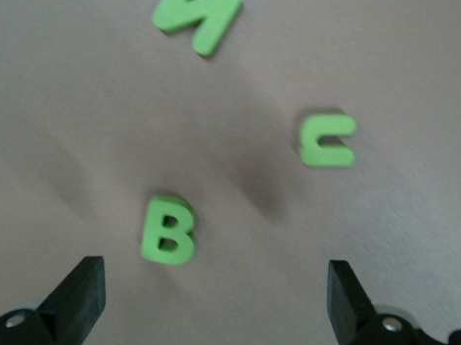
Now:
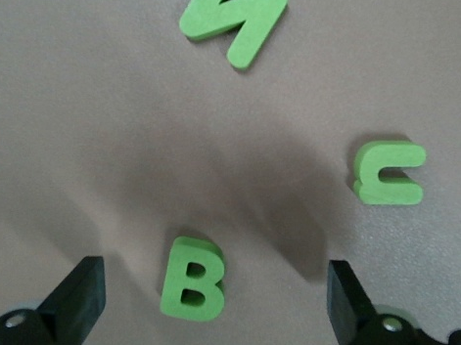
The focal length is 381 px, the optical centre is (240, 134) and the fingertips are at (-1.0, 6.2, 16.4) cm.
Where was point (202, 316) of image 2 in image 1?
[176, 260]
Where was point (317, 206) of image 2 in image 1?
[269, 168]
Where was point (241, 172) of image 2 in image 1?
[206, 140]
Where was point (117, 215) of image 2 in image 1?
[105, 175]
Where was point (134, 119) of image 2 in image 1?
[118, 98]
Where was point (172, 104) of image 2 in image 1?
[149, 84]
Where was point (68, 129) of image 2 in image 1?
[62, 106]
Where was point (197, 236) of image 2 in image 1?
[171, 193]
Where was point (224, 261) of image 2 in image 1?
[193, 214]
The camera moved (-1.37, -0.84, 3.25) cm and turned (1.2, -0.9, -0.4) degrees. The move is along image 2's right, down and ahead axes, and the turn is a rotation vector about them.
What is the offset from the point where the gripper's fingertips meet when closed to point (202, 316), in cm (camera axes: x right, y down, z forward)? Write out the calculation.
In image 1: (176, 260)
Lens distortion: small
Corrected for the turn = (176, 260) rotated by (-1.2, 0.9, 0.4) degrees = (181, 268)
Disparity in y = 268 - 316 = -48 px
Pixels from centre = 268 - 134 = 134 px
Depth = (focal length * move down - pixels from centre * move ahead) / disparity = (381 * (-0.84) - 134 * 3.25) / (-48) = (-320.04 - 435.5) / (-48) = -755.54 / (-48) = 15.7 cm
Right of the camera = (x - centre x) * depth / focal length = (202 - 240) * 15.7 / 381 = -1.6 cm
Down from the camera = (y - centre y) * depth / focal length = (316 - 134) * 15.7 / 381 = 7.5 cm
From the fingertips = (right, down, depth) - fingertips = (-1.6, 7.5, 15.7) - (-1.0, 6.2, 16.4) = (-0.6, 1.3, -0.7) cm
Is that point where the fingertips would close? maybe
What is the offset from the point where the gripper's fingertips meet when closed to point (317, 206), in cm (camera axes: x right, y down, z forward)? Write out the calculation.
In image 1: (269, 168)
Lens distortion: small
Corrected for the turn = (269, 168) rotated by (-1.2, 0.9, 0.4) degrees = (275, 176)
Disparity in x = 275 - 317 = -42 px
Pixels from centre = 275 - 240 = 35 px
Depth = (focal length * move right - pixels from centre * move ahead) / disparity = (381 * (-1.37) - 35 * 3.25) / (-42) = (-521.97 - 113.75) / (-42) = -635.72 / (-42) = 15.1 cm
Right of the camera = (x - centre x) * depth / focal length = (317 - 240) * 15.1 / 381 = 3.1 cm
Down from the camera = (y - centre y) * depth / focal length = (206 - 134) * 15.1 / 381 = 2.9 cm
From the fingertips = (right, down, depth) - fingertips = (3.1, 2.9, 15.1) - (-1.0, 6.2, 16.4) = (4.1, -3.3, -1.3) cm
Is that point where the fingertips would close? no
